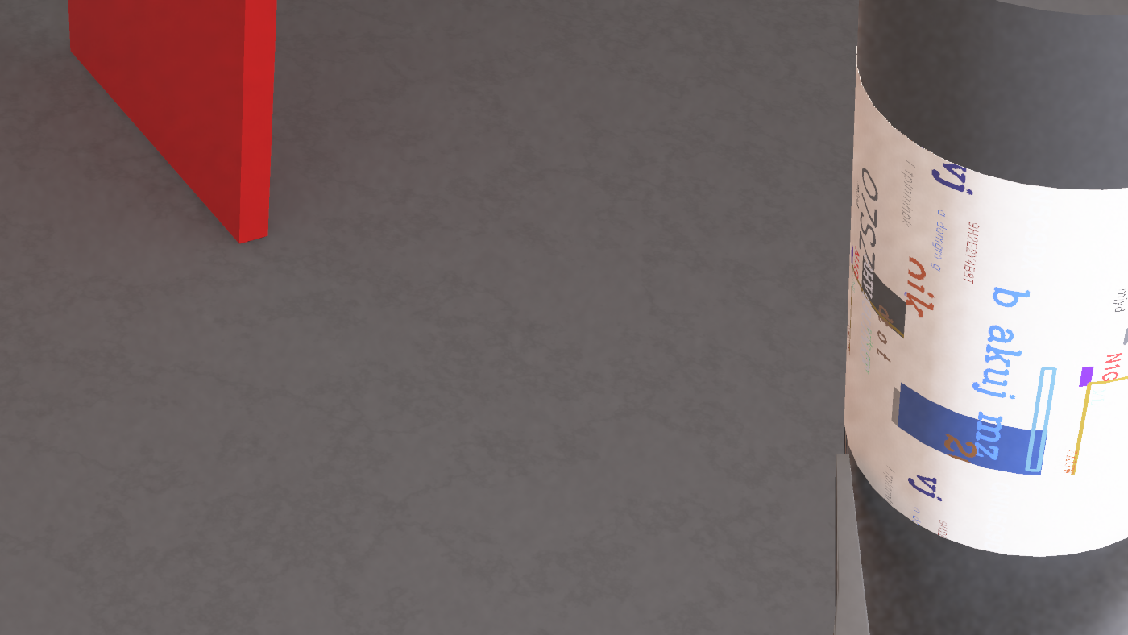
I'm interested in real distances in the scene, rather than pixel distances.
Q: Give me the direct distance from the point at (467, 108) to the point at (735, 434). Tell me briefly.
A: Estimated: 69.6 centimeters.
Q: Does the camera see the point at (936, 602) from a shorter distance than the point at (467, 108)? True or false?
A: True.
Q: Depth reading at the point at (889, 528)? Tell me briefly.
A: That's 41.9 centimeters.
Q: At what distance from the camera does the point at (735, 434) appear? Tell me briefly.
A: I'd estimate 179.9 centimeters.
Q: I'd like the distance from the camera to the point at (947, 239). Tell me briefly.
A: The depth is 34.1 centimeters.
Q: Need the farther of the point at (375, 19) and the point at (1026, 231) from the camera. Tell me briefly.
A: The farther one is the point at (375, 19).
